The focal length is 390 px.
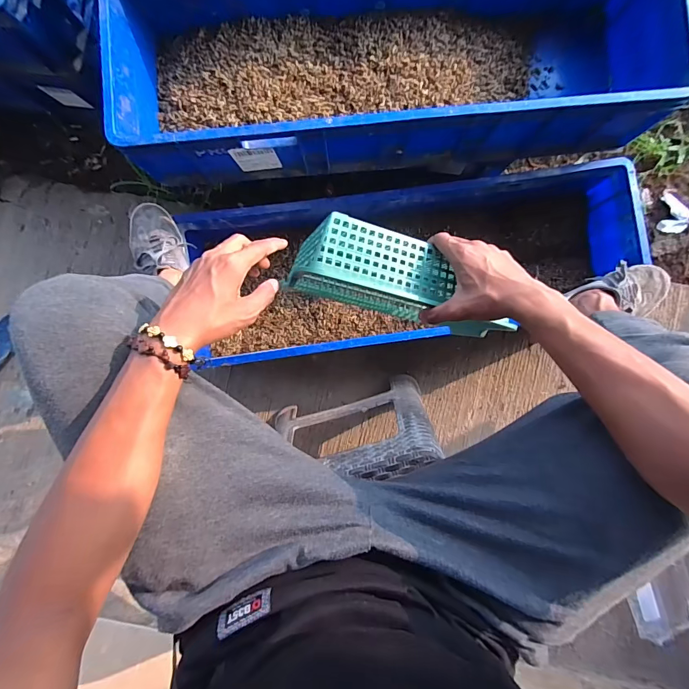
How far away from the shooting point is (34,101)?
956 mm

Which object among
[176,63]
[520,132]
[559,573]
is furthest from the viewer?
[176,63]

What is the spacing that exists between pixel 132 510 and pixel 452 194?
2.662 feet

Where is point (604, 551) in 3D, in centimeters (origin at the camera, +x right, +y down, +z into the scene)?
(23.7, 18.7, 36.7)

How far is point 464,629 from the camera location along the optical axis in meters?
0.385

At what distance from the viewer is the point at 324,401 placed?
1.013 metres

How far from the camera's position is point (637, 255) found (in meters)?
0.816

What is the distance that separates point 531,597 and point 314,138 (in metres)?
0.713

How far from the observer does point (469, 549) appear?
40.4cm

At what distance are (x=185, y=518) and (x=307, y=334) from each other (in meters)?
0.606

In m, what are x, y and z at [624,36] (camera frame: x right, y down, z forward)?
(0.557, -0.616, 0.737)

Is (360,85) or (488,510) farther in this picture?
(360,85)

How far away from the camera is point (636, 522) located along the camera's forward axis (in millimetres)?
357

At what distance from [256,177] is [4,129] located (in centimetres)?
77.6

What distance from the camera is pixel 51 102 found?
966mm

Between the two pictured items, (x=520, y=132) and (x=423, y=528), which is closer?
(x=423, y=528)

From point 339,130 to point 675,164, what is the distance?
36.56 inches

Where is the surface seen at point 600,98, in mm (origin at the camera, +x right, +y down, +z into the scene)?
(424, -409, 618)

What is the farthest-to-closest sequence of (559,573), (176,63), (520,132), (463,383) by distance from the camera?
(463,383), (176,63), (520,132), (559,573)

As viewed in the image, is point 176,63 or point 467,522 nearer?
point 467,522

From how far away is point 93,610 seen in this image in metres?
0.298

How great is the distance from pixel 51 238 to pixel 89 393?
95.1 cm

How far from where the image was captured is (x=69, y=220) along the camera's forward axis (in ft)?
3.362
